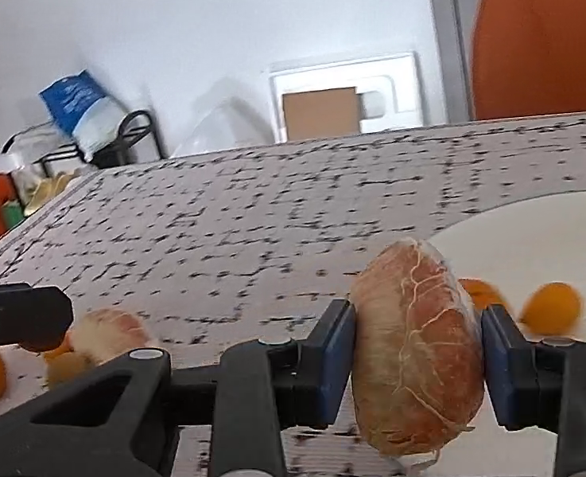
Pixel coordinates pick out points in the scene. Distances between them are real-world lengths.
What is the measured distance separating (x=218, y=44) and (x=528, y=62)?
1366 mm

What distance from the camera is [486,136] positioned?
19.05 inches

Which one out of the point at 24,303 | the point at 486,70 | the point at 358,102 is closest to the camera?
the point at 24,303

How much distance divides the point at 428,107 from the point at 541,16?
3.567ft

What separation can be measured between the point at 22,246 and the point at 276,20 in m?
1.41

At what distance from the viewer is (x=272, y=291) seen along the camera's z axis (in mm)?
352

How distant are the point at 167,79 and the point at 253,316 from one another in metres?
1.77

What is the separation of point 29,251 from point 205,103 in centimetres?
152.4

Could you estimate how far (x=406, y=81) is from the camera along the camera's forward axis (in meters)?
1.69

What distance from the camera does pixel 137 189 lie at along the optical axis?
57.8 centimetres

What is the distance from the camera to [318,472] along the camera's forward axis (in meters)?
0.23

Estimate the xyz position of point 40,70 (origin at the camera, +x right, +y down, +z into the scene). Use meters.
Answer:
(-1.004, -0.605, 2.099)

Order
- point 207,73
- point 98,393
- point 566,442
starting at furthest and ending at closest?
point 207,73 → point 98,393 → point 566,442

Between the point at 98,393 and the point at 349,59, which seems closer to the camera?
the point at 98,393

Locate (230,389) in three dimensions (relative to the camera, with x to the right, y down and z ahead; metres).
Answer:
(-0.010, 0.022, 0.085)

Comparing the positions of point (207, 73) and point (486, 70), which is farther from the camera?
point (207, 73)

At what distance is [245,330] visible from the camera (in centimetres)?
33.1

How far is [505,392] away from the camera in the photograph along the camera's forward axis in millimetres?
93

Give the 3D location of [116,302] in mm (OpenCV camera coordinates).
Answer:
(-118, 43, 382)

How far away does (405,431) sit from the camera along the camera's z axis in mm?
116

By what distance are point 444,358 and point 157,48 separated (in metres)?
1.98

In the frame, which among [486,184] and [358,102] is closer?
[486,184]

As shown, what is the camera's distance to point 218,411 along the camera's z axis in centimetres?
7.9
